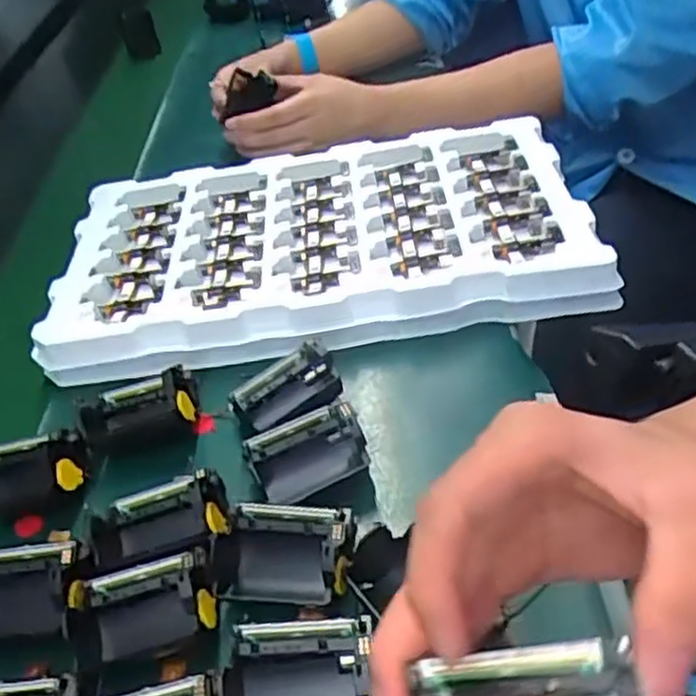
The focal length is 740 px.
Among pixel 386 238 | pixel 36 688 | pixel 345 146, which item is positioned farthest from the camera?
pixel 345 146

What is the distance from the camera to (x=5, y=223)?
62.05 inches

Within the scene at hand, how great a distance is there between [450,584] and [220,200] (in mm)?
534

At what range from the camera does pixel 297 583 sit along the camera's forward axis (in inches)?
15.59

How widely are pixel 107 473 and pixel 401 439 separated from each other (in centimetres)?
19.4

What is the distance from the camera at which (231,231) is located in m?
0.65

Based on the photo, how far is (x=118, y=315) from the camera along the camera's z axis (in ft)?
1.87

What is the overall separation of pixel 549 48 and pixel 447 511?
665mm

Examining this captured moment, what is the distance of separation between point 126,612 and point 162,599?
0.02 meters

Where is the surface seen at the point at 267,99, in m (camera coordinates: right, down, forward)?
(-0.082, -0.251, 0.744)

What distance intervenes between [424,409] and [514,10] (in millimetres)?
640

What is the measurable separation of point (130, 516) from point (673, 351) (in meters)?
0.32

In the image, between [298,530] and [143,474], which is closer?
[298,530]

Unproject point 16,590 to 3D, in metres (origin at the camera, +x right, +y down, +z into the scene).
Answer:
(-0.185, 0.136, 0.412)

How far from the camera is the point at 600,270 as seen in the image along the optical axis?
1.698ft

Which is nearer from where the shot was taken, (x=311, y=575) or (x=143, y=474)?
(x=311, y=575)

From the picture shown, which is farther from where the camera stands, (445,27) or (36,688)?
(445,27)

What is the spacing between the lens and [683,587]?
21.3 cm

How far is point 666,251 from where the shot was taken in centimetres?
84.9

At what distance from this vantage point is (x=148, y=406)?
517 millimetres

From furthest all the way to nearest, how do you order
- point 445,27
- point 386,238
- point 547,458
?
point 445,27, point 386,238, point 547,458

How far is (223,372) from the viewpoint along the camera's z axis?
0.55 meters

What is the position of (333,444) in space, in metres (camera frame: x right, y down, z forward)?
(-0.009, 0.061, 0.462)
